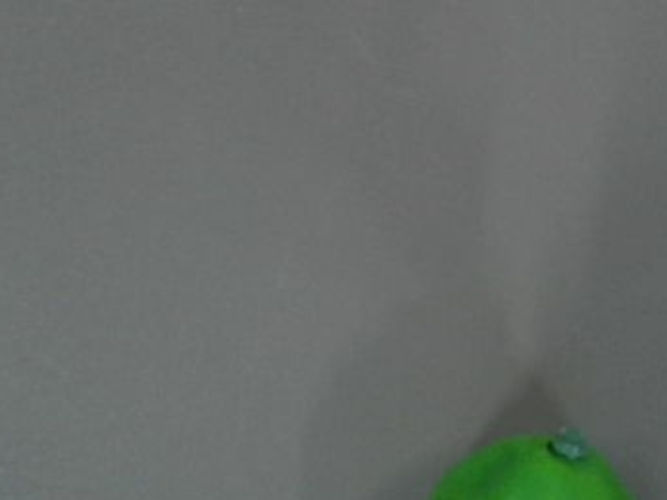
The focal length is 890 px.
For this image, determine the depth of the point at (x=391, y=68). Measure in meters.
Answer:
approx. 0.193 m
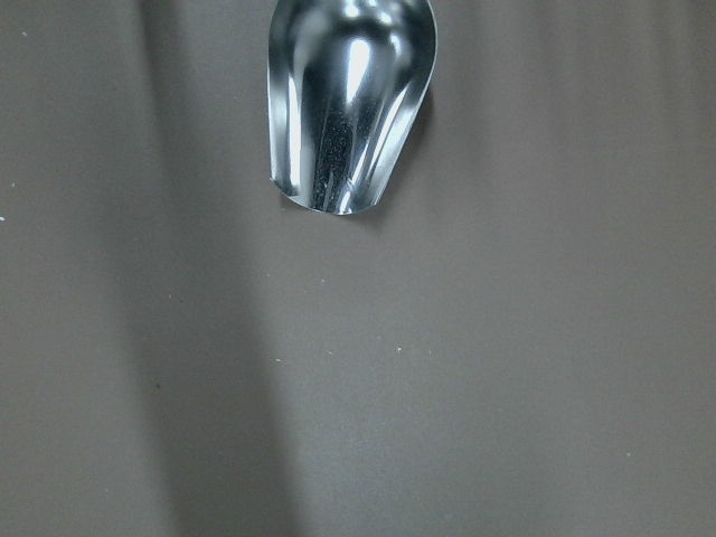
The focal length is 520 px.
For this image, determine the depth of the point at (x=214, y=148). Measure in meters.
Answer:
approx. 0.333 m
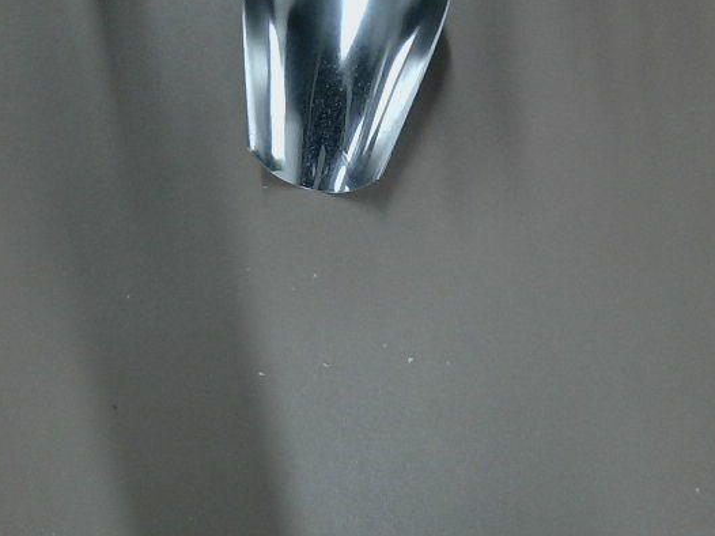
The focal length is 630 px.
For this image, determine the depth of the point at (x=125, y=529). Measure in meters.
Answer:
approx. 0.350 m
